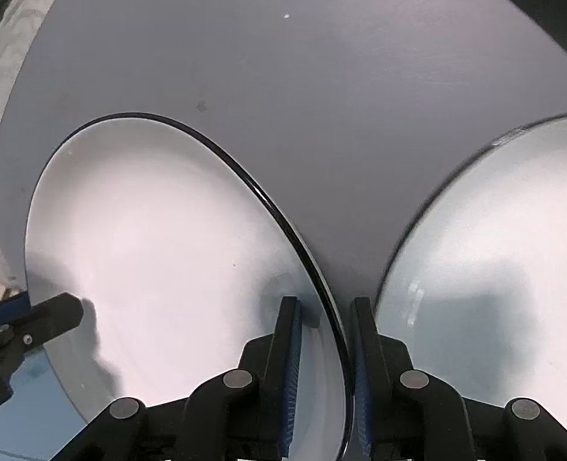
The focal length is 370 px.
Input: Report the depth value at the point at column 566, row 369.
A. 2.3 cm B. 11.0 cm C. 1.1 cm D. 5.1 cm
Output: B. 11.0 cm
Input: Report the depth value at the point at column 426, row 129.
A. 13.8 cm B. 45.4 cm C. 25.1 cm
Output: A. 13.8 cm
Input: Report the depth value at the point at column 201, row 86.
A. 28.8 cm B. 6.2 cm C. 17.3 cm D. 10.3 cm
Output: C. 17.3 cm
Input: Report the depth value at the point at column 200, row 292.
A. 13.9 cm B. 7.2 cm
Output: A. 13.9 cm
Input: Report the depth value at the point at column 63, row 366.
A. 24.8 cm B. 16.8 cm
Output: B. 16.8 cm
Input: Report the depth value at the point at column 42, row 439.
A. 16.6 cm B. 4.4 cm C. 8.6 cm D. 32.2 cm
Output: D. 32.2 cm
